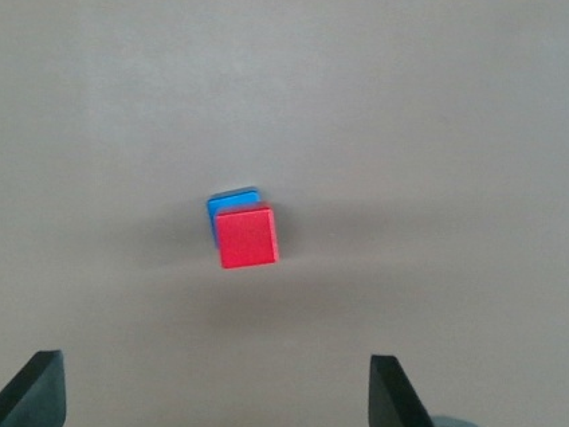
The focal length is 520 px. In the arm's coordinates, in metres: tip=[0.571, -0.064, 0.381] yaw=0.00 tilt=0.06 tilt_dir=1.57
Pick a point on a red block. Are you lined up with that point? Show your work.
Red block: pixel (248, 236)
Spot straight below the gripper: (240, 228)
Offset right in the picture: about 0.007 m
Offset up in the picture: about -0.007 m
Picture right, in the arm's axes = (cos(yaw), sin(yaw)) = (cos(0.00), sin(0.00)) = (1.000, 0.000)
Picture up, in the arm's axes = (-sin(yaw), cos(yaw)) = (0.000, 1.000)
Move = offset right * picture right + offset up * picture up = 0.007 * (1.000, 0.000) + (-0.007) * (0.000, 1.000) = (0.007, -0.007) m
Target = tip + move = (0.571, -0.064) + (0.007, -0.007) = (0.578, -0.071) m
Length of the move = sqrt(0.007^2 + (-0.007)^2) = 0.010 m
Lined up (within 0.02 m)? 0.010 < 0.02, so yes
